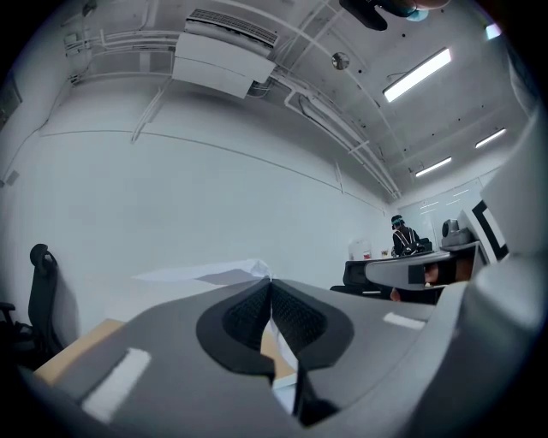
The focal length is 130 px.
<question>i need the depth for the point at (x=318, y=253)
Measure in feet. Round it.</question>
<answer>4 feet</answer>
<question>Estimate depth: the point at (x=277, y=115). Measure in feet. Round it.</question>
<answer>5 feet</answer>
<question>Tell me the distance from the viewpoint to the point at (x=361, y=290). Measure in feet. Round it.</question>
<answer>2 feet</answer>
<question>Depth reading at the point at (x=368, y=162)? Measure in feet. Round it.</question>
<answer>7 feet</answer>
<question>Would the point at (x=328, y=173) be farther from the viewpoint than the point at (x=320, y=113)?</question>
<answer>yep</answer>
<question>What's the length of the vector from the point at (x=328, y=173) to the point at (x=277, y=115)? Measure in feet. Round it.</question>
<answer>4 feet</answer>
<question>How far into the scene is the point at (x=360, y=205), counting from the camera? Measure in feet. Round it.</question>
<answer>7 feet</answer>
